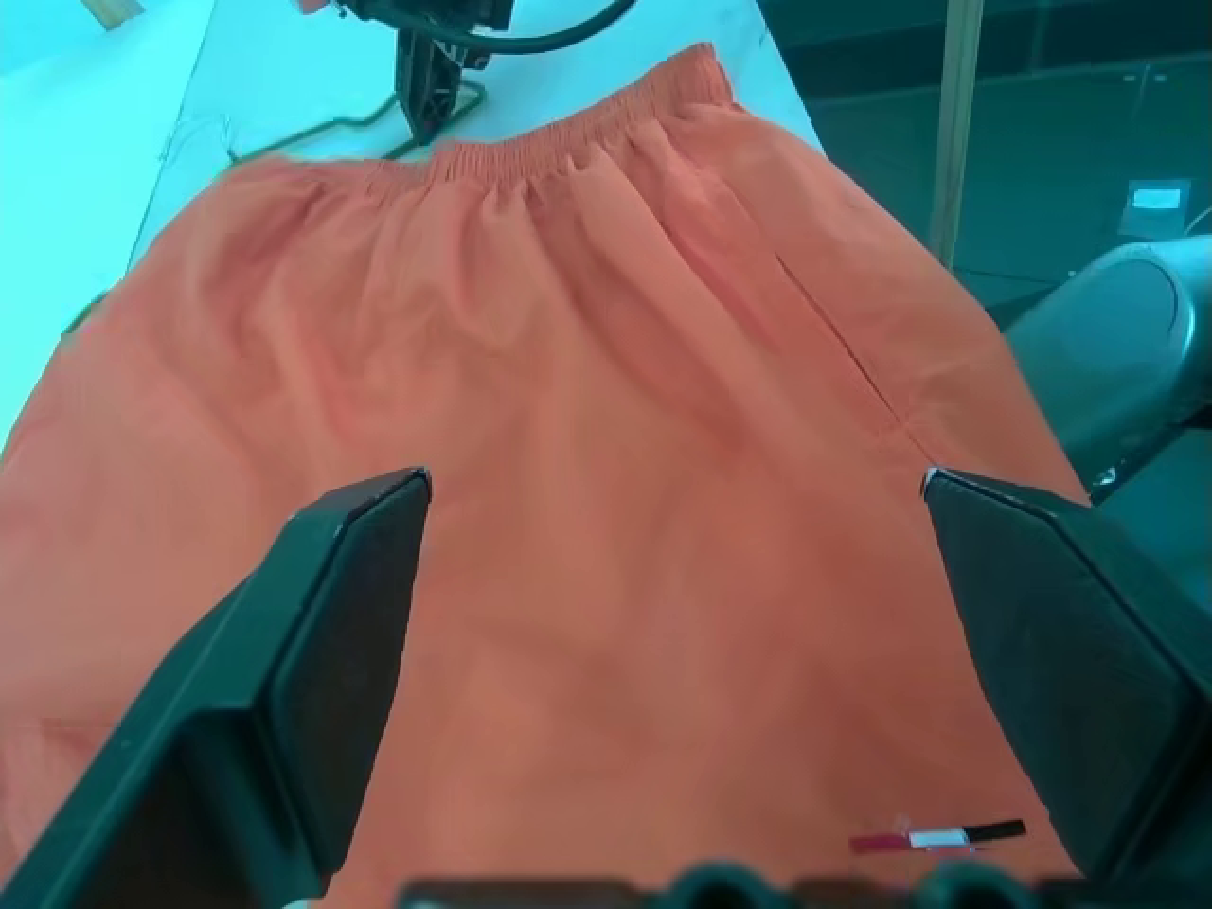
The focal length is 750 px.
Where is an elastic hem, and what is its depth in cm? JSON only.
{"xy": [692, 76], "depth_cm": 33.8}
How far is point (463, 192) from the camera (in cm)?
35.6
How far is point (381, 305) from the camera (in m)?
0.333
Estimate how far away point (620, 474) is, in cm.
26.0
